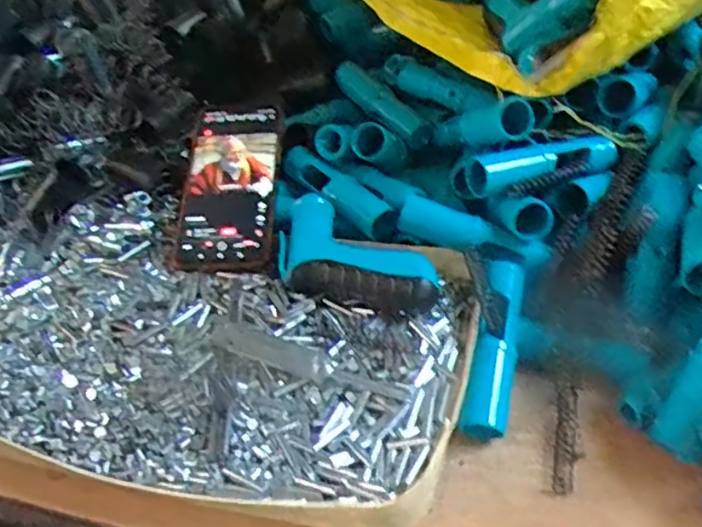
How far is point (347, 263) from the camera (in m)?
0.457
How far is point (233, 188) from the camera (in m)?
0.533
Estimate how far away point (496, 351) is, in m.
0.414
